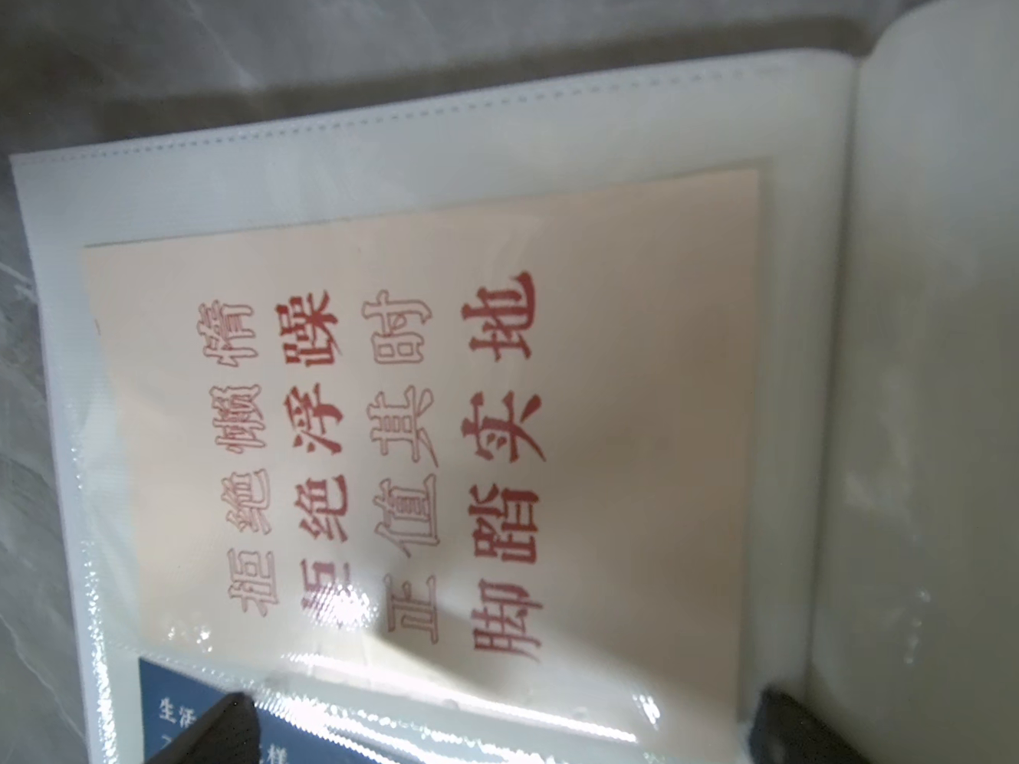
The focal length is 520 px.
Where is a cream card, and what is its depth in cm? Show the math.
Location: (434, 409)
Edge pixels: (419, 213), (480, 709)
Span in the image = sqrt((480 - 419)**2 + (709 - 213)**2) = 500 px
Physical span ~ 8.7 cm
Distance from the camera = focal length * physical span / span in the image = 520 * 8.7 / 500 = 9.0 cm
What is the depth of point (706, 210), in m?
0.078
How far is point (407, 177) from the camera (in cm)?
8.7
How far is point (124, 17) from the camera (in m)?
0.106
